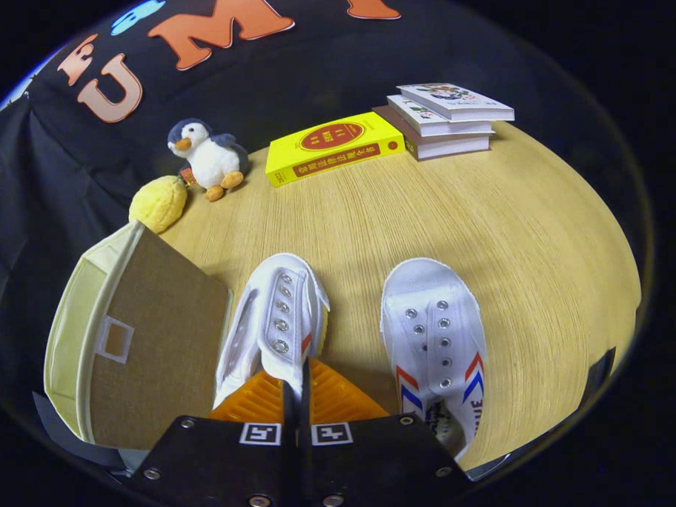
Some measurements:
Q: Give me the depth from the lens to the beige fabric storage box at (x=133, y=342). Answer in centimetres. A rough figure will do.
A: 13 cm or so.
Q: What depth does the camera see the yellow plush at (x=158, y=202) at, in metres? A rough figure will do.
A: That's 0.42 m.
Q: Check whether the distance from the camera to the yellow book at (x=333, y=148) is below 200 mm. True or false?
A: false
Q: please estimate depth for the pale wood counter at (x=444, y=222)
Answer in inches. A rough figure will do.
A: Maybe 11 in.
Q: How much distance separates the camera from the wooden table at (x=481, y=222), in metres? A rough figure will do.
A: Depth: 0.27 m.
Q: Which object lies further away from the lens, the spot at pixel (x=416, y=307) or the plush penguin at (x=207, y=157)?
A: The plush penguin at (x=207, y=157) is further away.
